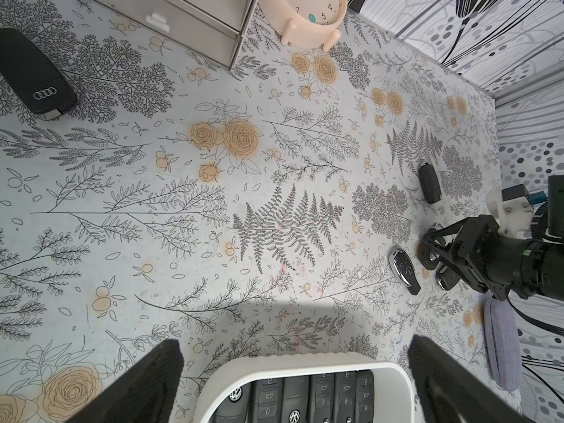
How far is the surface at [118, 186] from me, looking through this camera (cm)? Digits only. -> 22.9
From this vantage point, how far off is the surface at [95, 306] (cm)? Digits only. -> 21.2
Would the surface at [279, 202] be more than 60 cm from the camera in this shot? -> no
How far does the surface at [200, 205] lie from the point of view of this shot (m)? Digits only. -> 0.257
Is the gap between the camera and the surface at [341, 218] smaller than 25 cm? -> no
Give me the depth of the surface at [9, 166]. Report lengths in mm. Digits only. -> 200
